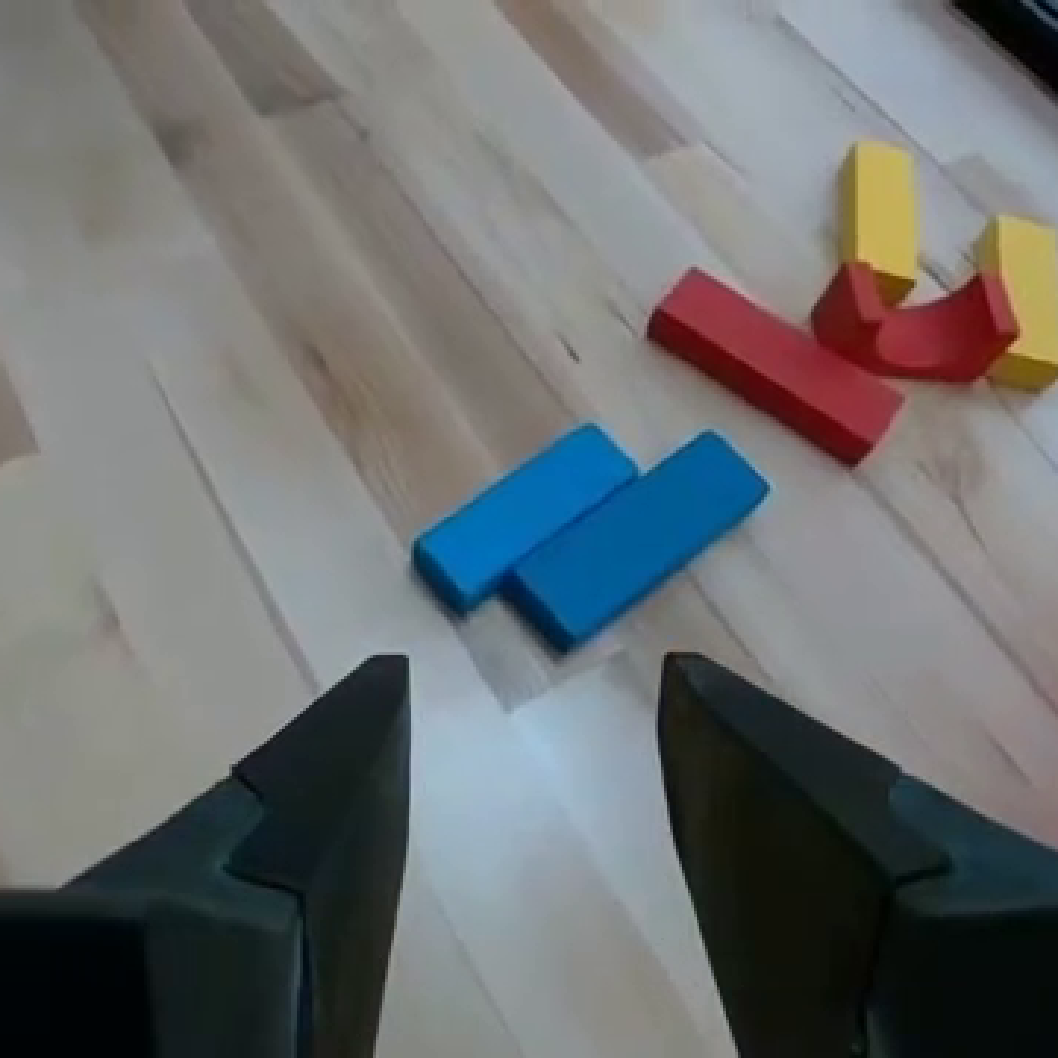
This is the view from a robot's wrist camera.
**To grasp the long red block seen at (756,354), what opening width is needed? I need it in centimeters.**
3.1 cm

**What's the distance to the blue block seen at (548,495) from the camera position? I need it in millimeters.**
302 mm

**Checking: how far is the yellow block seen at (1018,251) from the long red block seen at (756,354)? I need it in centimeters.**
13.4 cm

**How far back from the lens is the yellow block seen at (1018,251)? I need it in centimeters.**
37.9 cm

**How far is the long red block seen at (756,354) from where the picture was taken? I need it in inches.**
13.4 in

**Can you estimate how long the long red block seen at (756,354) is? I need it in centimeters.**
8.8 cm

